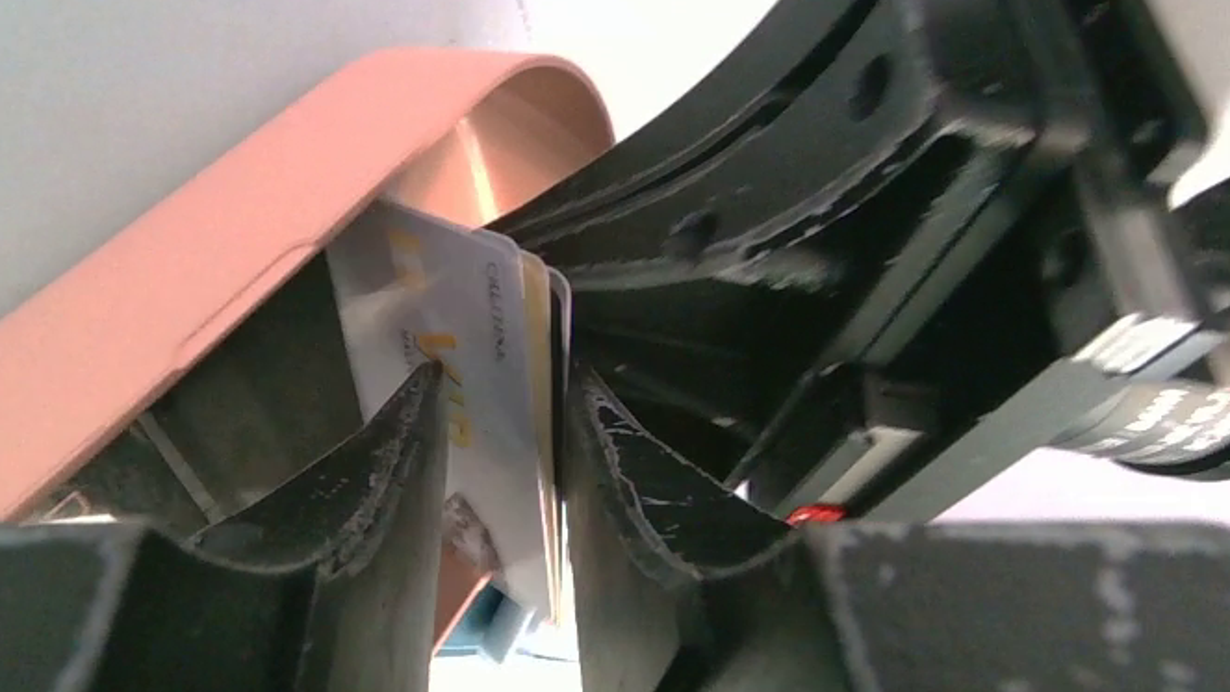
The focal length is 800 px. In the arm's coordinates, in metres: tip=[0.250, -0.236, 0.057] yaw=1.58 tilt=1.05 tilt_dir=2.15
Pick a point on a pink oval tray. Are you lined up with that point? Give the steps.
Pink oval tray: at (186, 266)
Going straight down, the gripper lands at: (503, 381)
Error right in the picture: about -0.046 m
Error up in the picture: about 0.033 m
Picture right, in the arm's axes = (cos(yaw), sin(yaw)) = (cos(1.58), sin(1.58)) = (-0.009, 1.000)
Picture up, in the arm's axes = (-sin(yaw), cos(yaw)) = (-1.000, -0.009)
Move = error right * picture right + error up * picture up = -0.046 * (-0.009, 1.000) + 0.033 * (-1.000, -0.009) = (-0.033, -0.046) m
Goal = tip + move = (0.250, -0.236) + (-0.033, -0.046) = (0.217, -0.282) m
Length of the move = sqrt((-0.033)^2 + (-0.046)^2) = 0.057 m
Lined up (within 0.02 m)? 0.057 >= 0.02, so no
